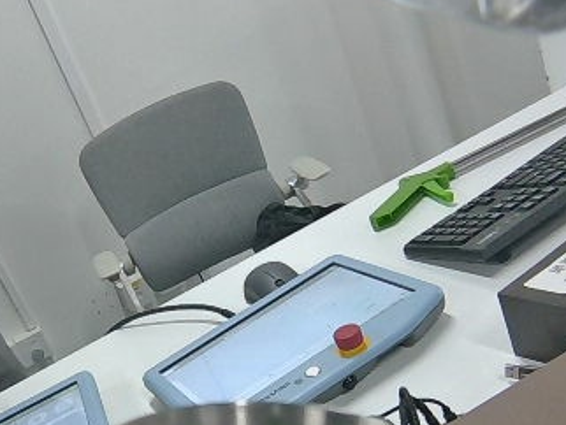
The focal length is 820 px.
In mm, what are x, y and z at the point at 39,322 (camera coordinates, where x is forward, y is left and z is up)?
(2360, 723, -324)

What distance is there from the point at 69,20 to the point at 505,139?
4.672ft

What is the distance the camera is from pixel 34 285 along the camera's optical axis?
233.6cm

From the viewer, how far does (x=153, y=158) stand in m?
2.016

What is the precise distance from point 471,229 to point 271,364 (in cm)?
30.5

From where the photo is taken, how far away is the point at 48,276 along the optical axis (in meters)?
2.353

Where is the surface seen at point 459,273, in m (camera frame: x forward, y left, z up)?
(0.967, -0.201, -0.071)

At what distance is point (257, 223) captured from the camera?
207.7 centimetres

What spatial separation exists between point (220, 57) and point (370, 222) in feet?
4.746

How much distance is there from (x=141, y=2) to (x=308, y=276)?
156.8 centimetres

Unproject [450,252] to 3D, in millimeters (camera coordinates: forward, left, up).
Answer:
(976, -192, -47)

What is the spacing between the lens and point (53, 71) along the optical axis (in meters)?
2.279

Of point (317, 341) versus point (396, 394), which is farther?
point (317, 341)

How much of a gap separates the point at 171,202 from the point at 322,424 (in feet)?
5.943

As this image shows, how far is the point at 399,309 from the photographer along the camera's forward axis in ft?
2.838

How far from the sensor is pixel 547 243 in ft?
3.138

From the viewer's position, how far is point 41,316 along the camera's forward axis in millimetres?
2360

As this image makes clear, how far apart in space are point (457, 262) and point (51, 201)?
1.599 m

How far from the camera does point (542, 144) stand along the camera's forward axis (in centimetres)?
124.0
